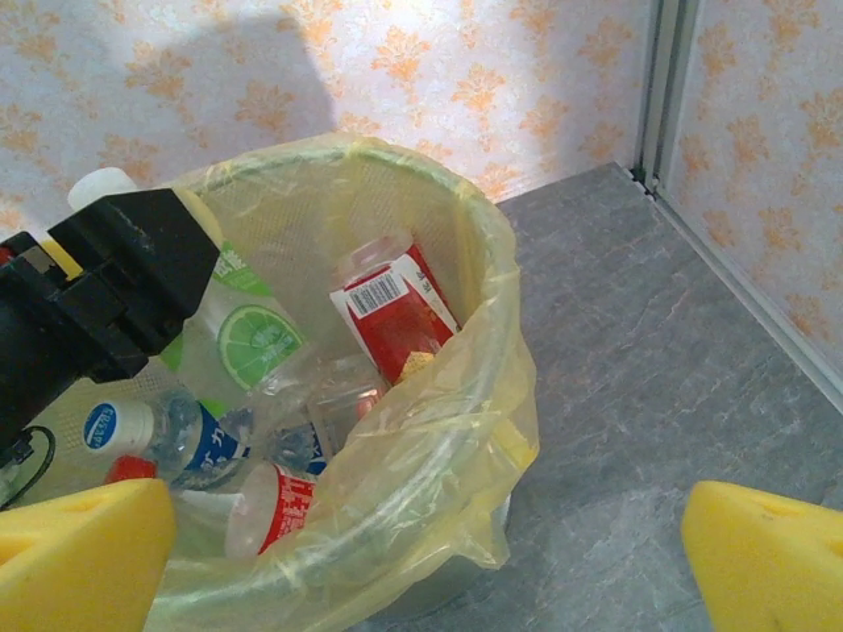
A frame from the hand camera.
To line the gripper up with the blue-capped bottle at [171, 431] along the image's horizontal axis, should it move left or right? Left.
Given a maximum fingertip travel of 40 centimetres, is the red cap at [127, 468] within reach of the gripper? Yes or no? Yes.
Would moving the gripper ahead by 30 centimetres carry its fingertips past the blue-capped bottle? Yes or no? Yes.
